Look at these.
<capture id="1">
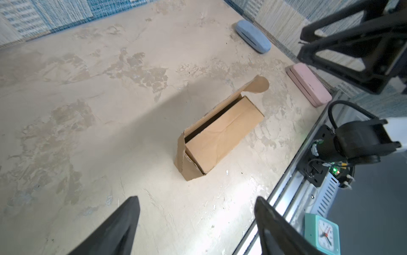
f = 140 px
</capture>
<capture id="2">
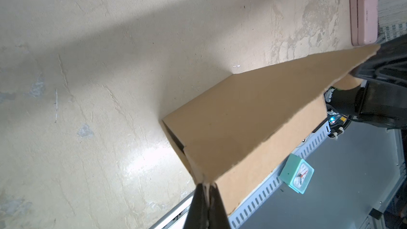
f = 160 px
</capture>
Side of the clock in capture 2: right.
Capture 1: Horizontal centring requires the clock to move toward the left.
